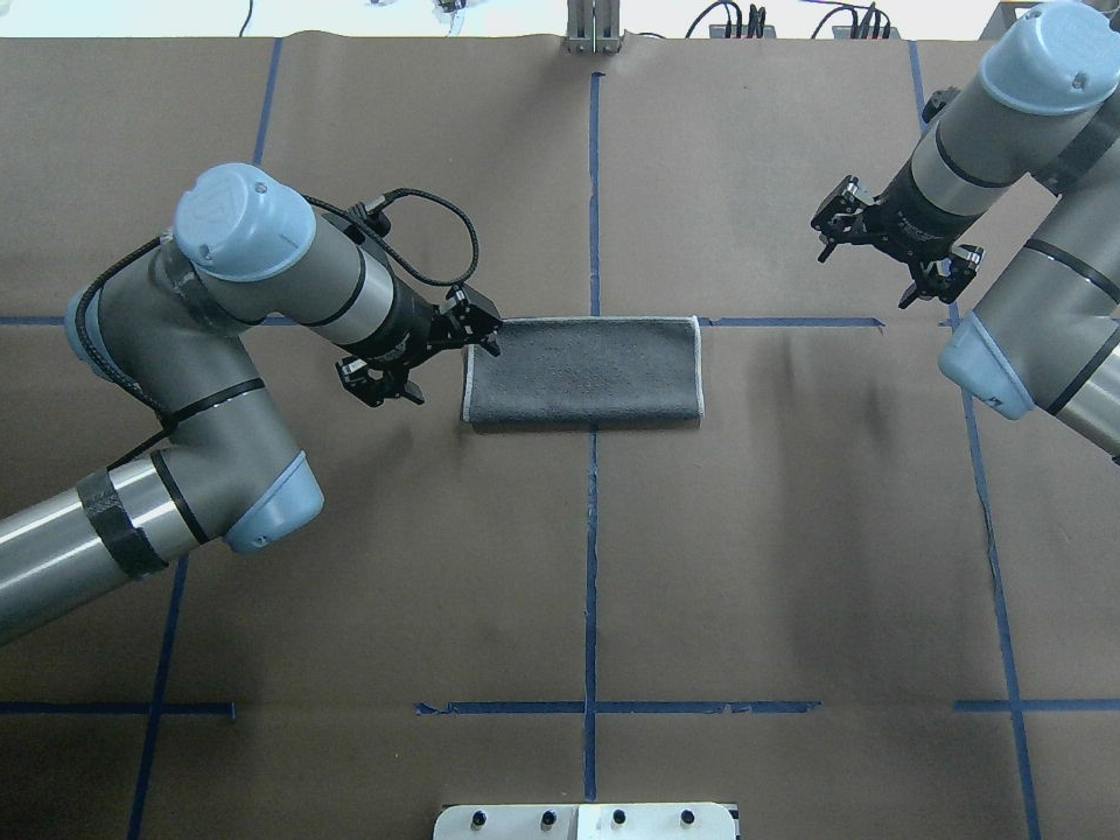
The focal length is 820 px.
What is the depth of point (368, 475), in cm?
83.1
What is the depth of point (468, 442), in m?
0.849
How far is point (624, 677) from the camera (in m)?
0.761
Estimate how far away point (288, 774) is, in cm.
73.3
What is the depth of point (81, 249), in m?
0.927
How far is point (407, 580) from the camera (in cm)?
79.6
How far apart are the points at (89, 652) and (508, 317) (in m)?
0.515
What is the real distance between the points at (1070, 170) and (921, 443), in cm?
36.1
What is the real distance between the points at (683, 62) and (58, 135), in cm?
76.2
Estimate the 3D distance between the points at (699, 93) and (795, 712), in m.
0.725
